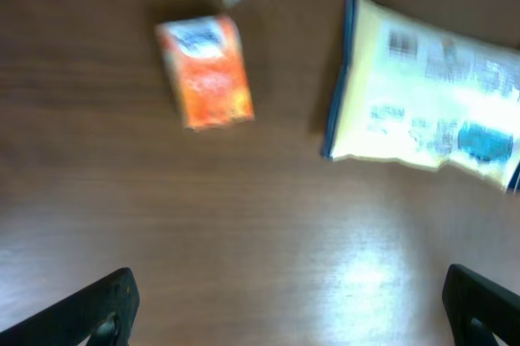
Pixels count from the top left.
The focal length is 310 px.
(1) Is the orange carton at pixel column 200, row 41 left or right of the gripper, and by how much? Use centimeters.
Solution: 6.6 cm to the left
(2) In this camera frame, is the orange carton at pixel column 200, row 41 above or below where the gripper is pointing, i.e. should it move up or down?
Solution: up
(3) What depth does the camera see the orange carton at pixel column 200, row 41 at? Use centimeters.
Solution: 22.4 cm
